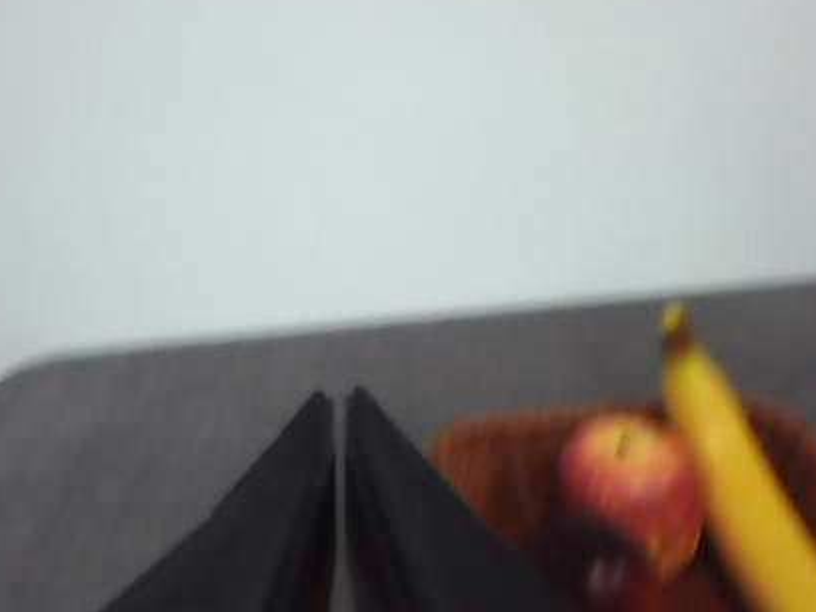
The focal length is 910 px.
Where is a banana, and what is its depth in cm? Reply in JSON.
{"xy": [799, 599], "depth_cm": 37.0}
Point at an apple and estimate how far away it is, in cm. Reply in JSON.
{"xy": [627, 469], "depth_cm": 41.5}
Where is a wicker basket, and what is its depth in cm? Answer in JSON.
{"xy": [497, 459], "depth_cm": 48.8}
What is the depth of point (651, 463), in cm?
41.7
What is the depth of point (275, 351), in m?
0.744
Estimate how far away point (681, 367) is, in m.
0.453
